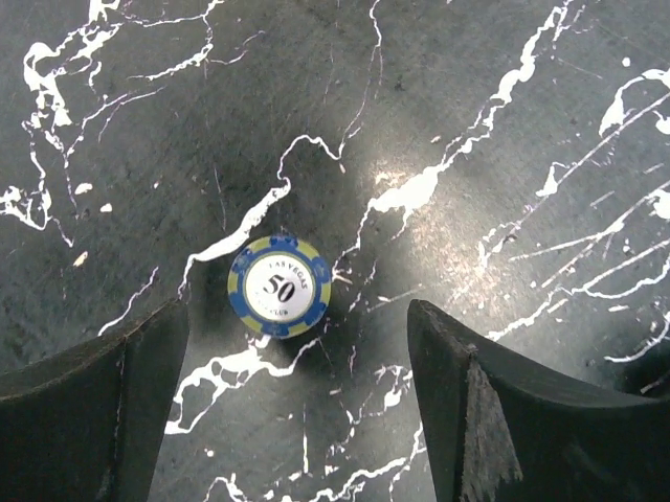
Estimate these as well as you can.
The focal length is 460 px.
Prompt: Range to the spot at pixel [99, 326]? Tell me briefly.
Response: About 0.184 meters.

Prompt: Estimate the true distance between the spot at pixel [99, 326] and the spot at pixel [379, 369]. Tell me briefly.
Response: About 0.117 meters.

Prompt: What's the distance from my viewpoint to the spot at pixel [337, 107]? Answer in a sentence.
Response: That's 0.171 meters.

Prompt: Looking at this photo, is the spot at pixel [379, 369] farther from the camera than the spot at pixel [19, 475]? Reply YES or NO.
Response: YES.

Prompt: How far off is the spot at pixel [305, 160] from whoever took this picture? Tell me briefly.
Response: Around 0.174 meters.

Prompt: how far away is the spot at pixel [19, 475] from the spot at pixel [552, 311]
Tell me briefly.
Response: Roughly 0.178 meters in a straight line.

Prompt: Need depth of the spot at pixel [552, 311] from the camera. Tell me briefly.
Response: Roughly 0.183 meters.

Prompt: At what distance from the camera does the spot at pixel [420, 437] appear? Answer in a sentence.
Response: That's 0.191 meters.

